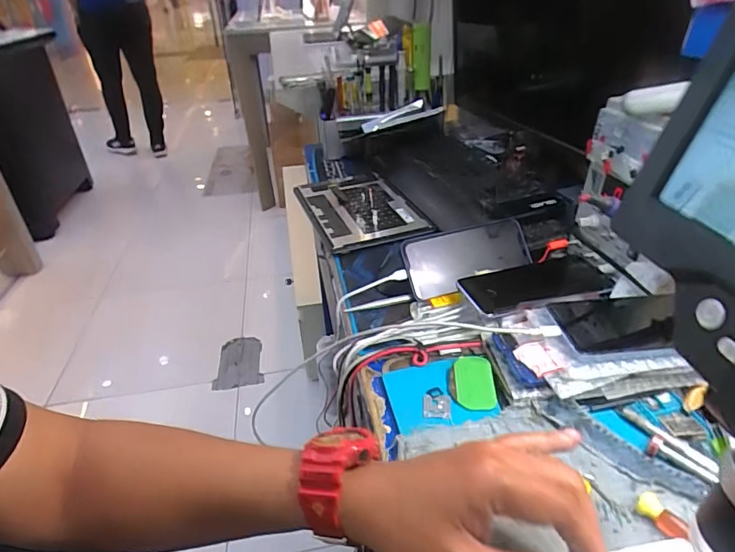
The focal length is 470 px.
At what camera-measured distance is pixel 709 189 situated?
164 millimetres

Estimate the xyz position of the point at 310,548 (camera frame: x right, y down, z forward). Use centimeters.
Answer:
(-13.2, 62.8, 109.1)

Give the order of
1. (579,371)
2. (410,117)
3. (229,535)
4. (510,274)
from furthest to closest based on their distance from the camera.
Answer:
(410,117)
(510,274)
(579,371)
(229,535)

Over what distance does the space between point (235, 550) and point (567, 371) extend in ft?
3.283

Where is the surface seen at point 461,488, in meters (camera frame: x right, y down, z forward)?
(0.052, 0.118, 0.262)

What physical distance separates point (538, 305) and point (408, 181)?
454 millimetres

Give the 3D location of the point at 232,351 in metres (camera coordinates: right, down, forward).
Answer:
(-0.516, 0.288, 1.807)

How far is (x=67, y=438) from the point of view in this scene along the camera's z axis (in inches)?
13.41

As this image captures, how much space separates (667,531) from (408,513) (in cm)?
19.6

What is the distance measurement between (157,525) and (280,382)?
131.3cm

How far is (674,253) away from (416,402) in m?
0.301

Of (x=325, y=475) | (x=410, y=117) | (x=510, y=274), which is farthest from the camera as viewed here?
(x=410, y=117)

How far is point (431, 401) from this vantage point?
17.09 inches

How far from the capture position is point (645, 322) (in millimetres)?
510

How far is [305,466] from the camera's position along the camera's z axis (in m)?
0.304

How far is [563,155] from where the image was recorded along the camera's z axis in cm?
86.9

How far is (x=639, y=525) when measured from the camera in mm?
332

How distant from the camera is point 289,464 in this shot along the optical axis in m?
0.316

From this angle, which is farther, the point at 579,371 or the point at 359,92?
the point at 359,92

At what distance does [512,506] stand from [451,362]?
224mm

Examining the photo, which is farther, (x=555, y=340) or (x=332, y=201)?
(x=332, y=201)

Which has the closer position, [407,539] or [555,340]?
[407,539]

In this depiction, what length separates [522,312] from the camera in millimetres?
479
